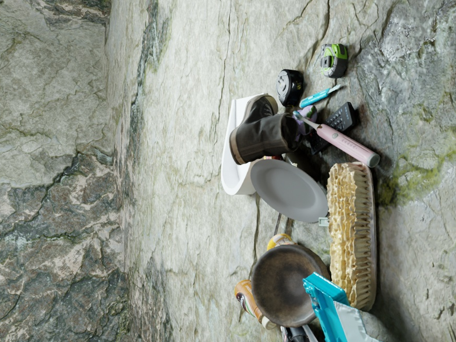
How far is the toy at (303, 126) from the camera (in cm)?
99.3
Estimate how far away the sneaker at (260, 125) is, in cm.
99.9
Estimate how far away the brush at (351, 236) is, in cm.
84.6
